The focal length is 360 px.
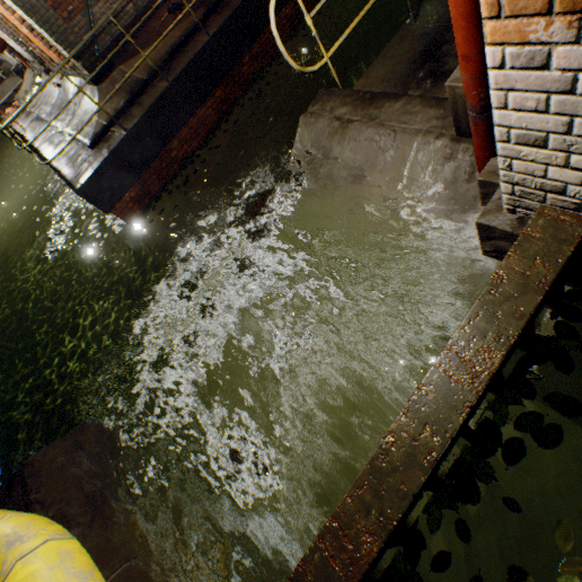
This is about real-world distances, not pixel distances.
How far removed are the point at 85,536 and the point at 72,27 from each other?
913 cm

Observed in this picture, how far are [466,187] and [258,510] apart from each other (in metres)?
2.70

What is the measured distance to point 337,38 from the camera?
29.0 ft

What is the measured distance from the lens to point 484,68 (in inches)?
67.1

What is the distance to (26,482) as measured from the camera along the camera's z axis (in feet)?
10.9

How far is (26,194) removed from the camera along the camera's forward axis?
86.0 ft

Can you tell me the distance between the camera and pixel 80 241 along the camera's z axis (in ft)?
61.5

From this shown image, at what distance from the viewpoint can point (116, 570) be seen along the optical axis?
268 cm

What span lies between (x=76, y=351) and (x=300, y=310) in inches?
562

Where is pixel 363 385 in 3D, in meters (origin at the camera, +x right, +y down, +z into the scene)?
(0.53, 0.68, 2.60)

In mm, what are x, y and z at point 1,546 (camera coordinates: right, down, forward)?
(-1610, 1426, 2183)

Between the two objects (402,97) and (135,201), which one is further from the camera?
(135,201)

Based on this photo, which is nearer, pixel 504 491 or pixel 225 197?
pixel 504 491

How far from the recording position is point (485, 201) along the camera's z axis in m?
2.31

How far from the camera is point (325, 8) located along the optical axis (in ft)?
25.6

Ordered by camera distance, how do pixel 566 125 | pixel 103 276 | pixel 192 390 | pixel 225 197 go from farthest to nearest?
pixel 103 276 > pixel 225 197 > pixel 192 390 > pixel 566 125

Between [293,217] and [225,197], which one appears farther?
[225,197]

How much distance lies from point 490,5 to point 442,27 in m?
3.20

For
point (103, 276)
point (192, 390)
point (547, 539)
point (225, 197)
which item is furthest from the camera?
point (103, 276)

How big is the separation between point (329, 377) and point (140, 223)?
6.55 meters

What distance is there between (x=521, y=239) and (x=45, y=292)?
21151 mm

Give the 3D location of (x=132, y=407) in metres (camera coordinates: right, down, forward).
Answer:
(-1.48, 1.10, 3.55)

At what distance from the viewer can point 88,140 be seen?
7.55 metres
